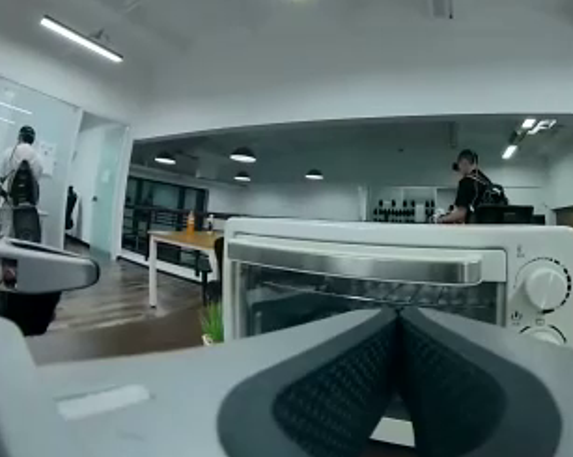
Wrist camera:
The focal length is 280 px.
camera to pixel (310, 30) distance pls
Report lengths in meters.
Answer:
Approximately 2.957 meters.
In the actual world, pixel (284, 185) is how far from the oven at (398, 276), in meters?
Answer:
Roughly 5.047 meters.
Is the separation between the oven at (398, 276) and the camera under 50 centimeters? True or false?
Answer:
true
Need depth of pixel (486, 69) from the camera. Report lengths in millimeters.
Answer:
It's about 1961 millimeters away.
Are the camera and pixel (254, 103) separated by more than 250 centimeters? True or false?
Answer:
true
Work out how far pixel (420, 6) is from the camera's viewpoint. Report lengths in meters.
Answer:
Estimated at 2.214 meters.
